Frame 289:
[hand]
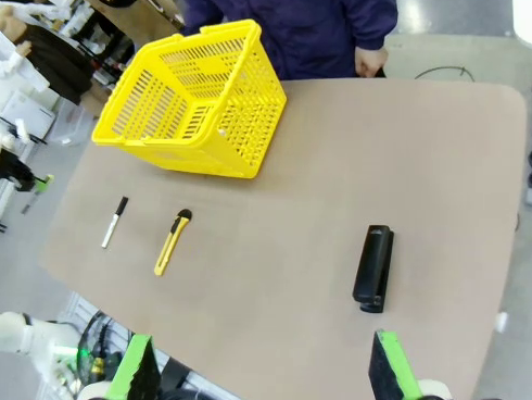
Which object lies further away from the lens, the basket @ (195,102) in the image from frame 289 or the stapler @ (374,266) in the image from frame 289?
the basket

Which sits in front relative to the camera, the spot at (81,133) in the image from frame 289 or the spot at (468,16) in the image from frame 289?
the spot at (468,16) in the image from frame 289

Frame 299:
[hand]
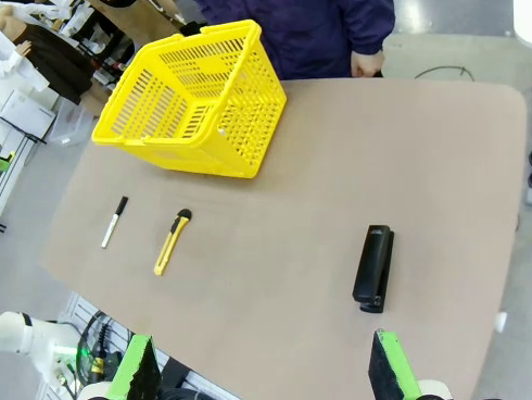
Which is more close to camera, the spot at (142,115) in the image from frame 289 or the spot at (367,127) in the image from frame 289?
the spot at (367,127) in the image from frame 289

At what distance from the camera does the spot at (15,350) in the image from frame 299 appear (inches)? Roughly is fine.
33 inches

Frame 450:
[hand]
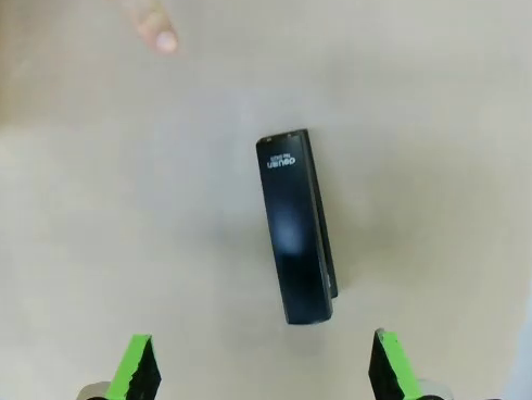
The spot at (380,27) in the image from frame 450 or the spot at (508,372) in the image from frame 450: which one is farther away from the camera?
the spot at (508,372) in the image from frame 450

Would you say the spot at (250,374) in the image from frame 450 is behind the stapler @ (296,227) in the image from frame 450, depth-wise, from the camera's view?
yes

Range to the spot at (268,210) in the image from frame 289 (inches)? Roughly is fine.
27 inches

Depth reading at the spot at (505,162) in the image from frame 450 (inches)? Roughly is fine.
9 inches

